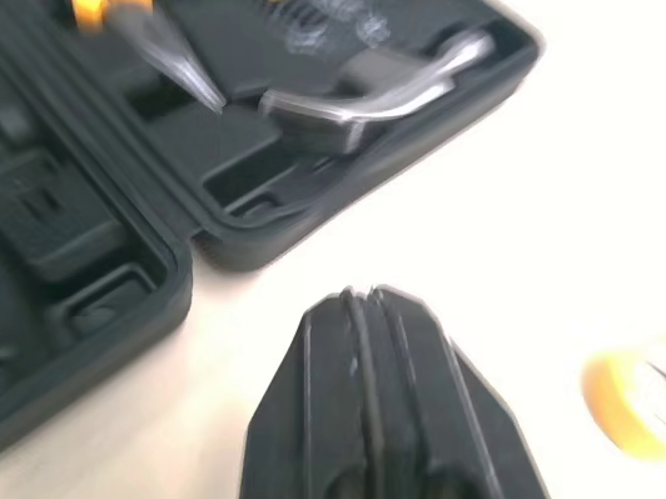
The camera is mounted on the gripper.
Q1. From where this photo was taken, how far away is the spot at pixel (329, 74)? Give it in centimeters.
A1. 20.0 cm

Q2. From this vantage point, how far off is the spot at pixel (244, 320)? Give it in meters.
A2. 0.160 m

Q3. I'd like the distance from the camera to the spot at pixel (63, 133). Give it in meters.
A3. 0.168 m

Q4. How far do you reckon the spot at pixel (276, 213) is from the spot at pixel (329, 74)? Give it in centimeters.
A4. 7.3 cm

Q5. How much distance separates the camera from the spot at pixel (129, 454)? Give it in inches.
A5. 5.3 in

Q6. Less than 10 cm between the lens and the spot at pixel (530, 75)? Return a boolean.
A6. false

